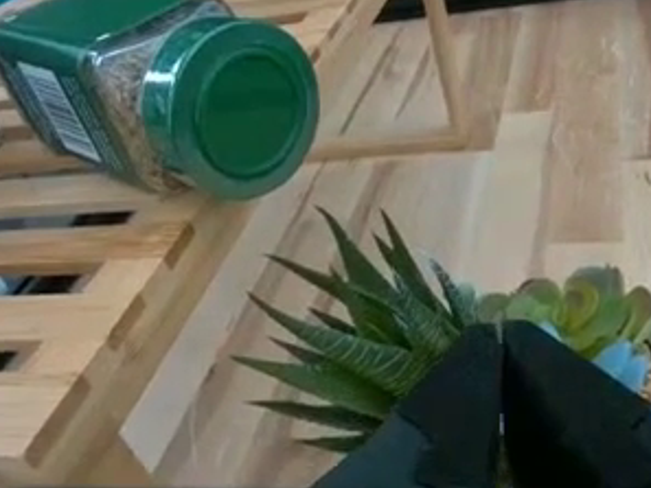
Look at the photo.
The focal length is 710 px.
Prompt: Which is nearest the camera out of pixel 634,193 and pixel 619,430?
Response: pixel 619,430

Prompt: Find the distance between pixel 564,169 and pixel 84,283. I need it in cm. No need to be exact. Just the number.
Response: 36

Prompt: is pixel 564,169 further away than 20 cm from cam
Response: Yes

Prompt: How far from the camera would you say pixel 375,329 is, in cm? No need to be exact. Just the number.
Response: 24

